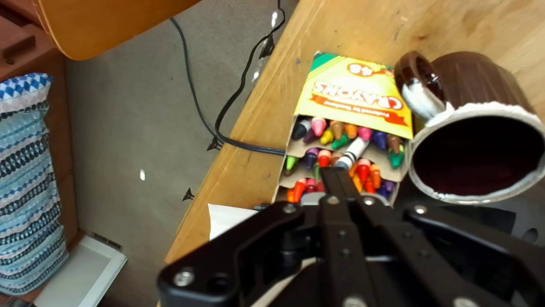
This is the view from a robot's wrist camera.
**What is the direct line distance between the crayon box at (355, 96) and the point at (320, 68)? A rough figure will do.**
roughly 4 cm

**Looking at this photo, what's the depth of the crayon box at (355, 96)? A rough figure will do.**
The crayon box at (355, 96) sits about 21 cm away.

**How far from the camera would you say the point at (22, 111) is? A rough figure will do.**
Somewhere near 108 cm.

**Could you work out the distance between the point at (317, 71) and the point at (157, 163)? A rough figure will do.**
169 cm

**How far into the scene is the point at (471, 53), counting from the camera? A rough figure will do.**
It's roughly 22 cm from the lens.

